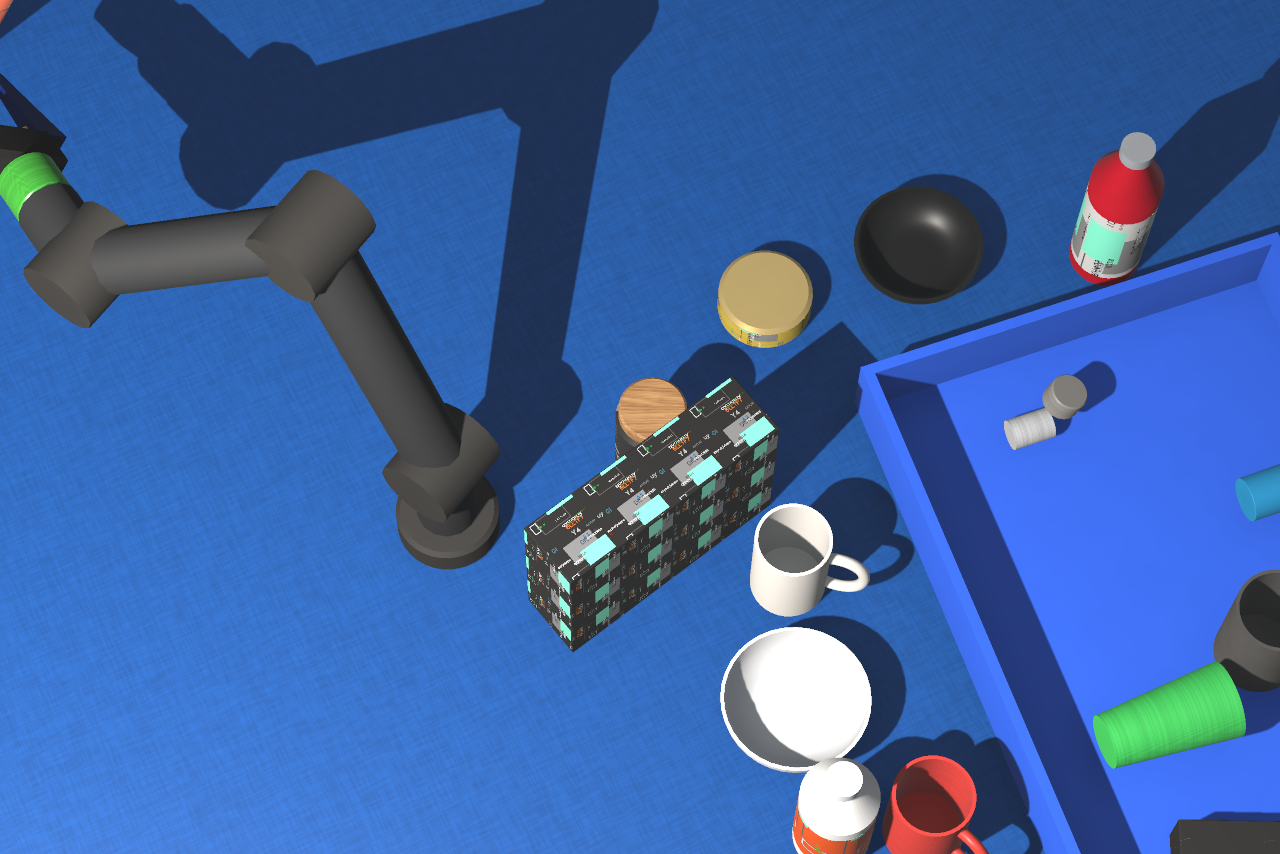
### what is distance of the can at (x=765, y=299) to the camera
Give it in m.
2.77 m.

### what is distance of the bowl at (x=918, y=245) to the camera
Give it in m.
2.82 m.

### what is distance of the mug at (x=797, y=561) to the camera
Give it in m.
2.70 m.

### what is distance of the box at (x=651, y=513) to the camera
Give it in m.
2.54 m.

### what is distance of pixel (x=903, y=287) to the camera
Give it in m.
2.81 m.

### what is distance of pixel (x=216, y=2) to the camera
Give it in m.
2.93 m.

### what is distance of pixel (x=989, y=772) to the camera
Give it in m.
2.63 m.

